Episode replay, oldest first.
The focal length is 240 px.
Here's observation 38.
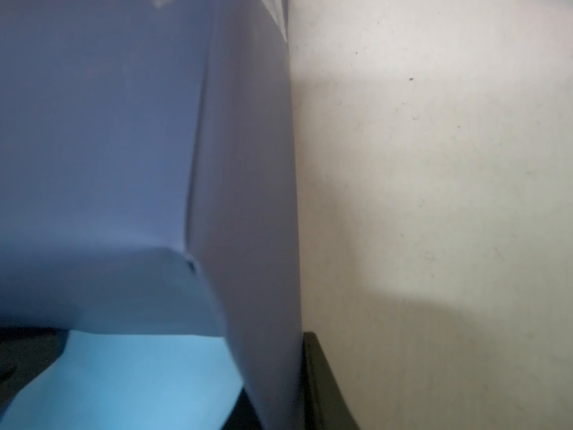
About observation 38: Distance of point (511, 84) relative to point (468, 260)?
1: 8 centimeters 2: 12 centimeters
1: 8 centimeters

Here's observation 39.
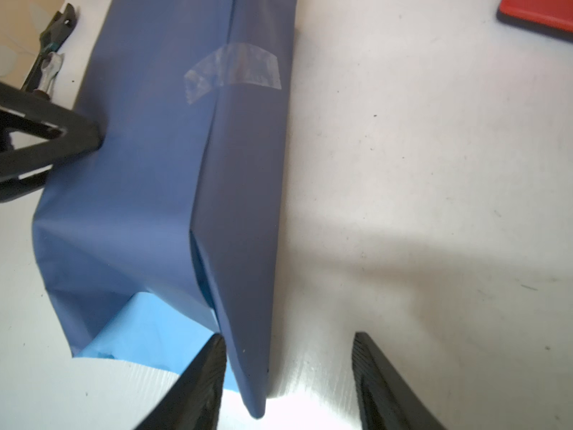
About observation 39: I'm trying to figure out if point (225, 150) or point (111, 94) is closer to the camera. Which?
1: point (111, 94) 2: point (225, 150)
2: point (225, 150)

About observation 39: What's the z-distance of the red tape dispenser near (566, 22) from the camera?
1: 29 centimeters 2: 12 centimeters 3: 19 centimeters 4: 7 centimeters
2: 12 centimeters

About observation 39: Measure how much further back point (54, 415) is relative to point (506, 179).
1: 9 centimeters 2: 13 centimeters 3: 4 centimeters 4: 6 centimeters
1: 9 centimeters

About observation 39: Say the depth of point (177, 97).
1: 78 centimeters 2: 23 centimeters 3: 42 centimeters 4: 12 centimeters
4: 12 centimeters

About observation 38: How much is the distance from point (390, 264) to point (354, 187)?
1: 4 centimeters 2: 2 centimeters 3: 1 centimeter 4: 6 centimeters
1: 4 centimeters

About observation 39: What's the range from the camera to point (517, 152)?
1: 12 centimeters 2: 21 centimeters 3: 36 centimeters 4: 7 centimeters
1: 12 centimeters

